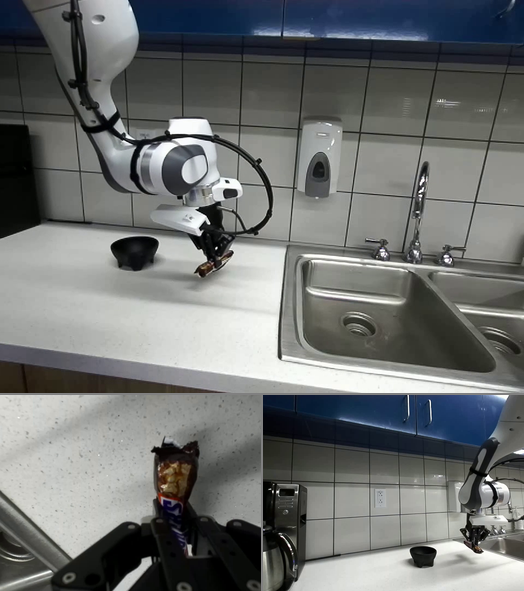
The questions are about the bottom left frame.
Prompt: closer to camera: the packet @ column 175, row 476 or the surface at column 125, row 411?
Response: The packet @ column 175, row 476, it seems.

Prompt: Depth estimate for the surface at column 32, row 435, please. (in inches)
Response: About 7.5 in from the camera.

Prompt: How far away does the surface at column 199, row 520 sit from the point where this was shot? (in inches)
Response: Maybe 5.0 in.

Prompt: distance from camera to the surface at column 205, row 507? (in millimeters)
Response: I'd estimate 239 mm.

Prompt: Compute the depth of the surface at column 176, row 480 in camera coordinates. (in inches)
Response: 5.5 in.

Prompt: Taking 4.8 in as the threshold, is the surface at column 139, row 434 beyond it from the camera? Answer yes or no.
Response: Yes

